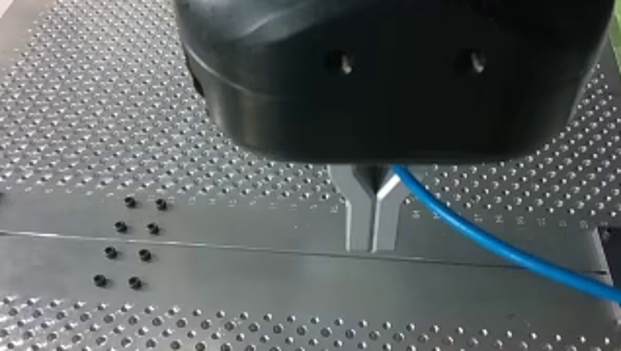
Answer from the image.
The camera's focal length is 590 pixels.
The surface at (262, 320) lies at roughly 49.0 centimetres from the camera.
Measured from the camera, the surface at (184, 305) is 50.1 centimetres away.
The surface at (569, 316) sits 49.3 centimetres from the camera.
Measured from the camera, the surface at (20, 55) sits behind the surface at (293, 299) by 24.0 centimetres.
